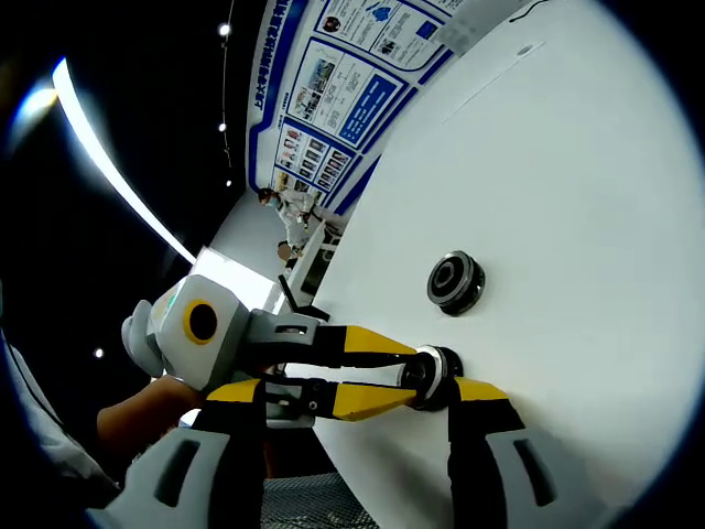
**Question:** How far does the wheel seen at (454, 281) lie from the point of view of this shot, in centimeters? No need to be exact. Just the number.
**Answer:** 14

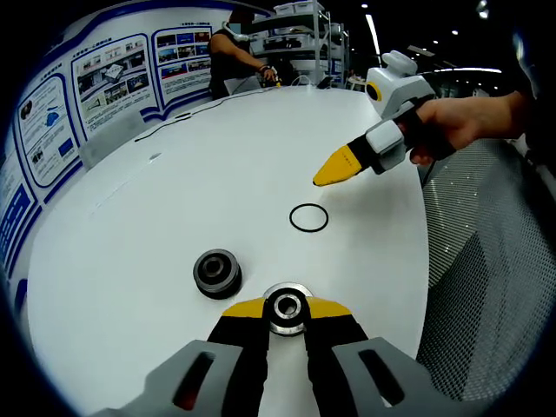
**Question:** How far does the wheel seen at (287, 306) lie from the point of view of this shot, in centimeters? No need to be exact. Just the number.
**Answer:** 13

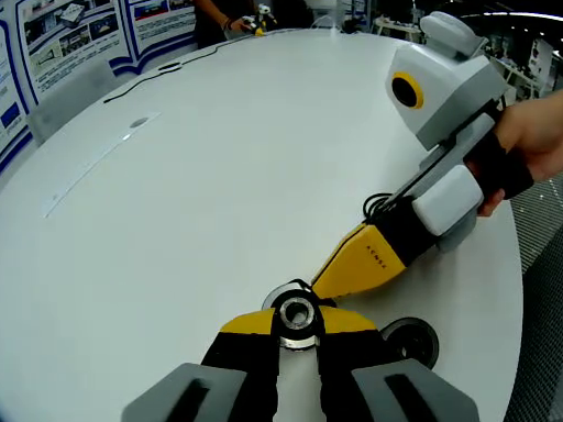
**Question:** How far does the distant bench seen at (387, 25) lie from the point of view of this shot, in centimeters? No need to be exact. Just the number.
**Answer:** 349

